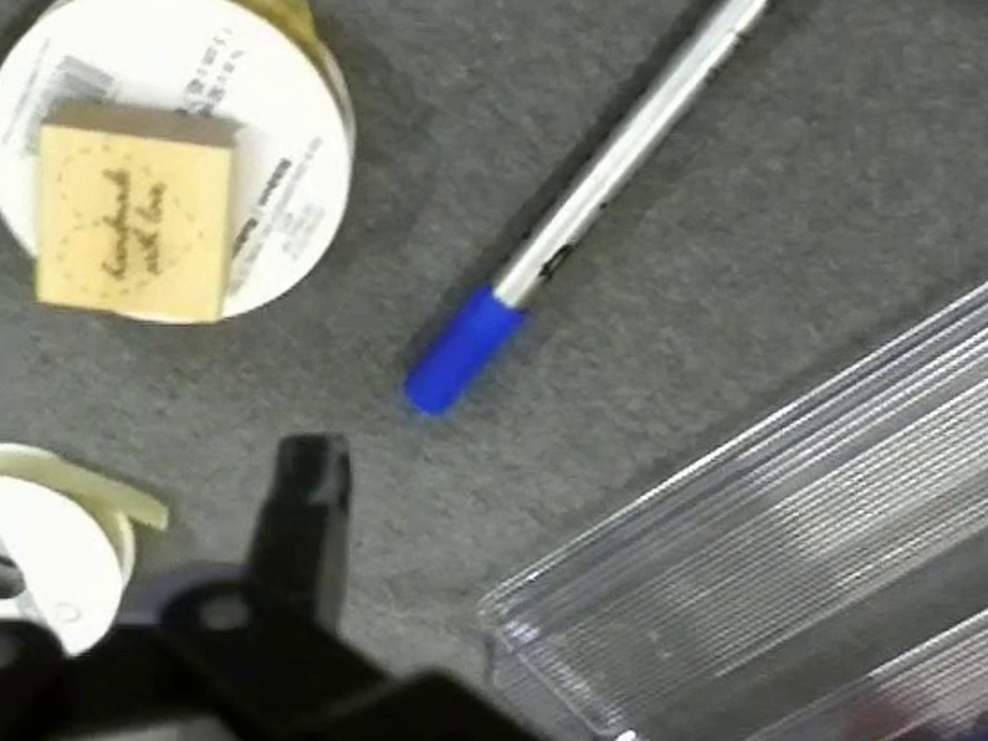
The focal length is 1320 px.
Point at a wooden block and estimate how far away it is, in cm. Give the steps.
Position in the image: (132, 159)
Edge pixels: (129, 314), (140, 111)
Apparent size = sqrt((140 - 129)^2 + (314 - 111)^2) = 203 px
Actual size ≈ 5.6 cm
Distance from the camera = focal length * actual size / apparent size = 1320 * 5.6 / 203 = 36.4 cm
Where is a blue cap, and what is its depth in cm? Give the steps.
Position in the image: (485, 321)
Edge pixels: (415, 406), (502, 301)
Apparent size = sqrt((502 - 415)^2 + (406 - 301)^2) = 136 px
Actual size ≈ 4.4 cm
Distance from the camera = focal length * actual size / apparent size = 1320 * 4.4 / 136 = 42.7 cm
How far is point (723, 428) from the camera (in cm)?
43.5
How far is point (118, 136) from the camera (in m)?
0.34
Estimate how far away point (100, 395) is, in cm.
42.8
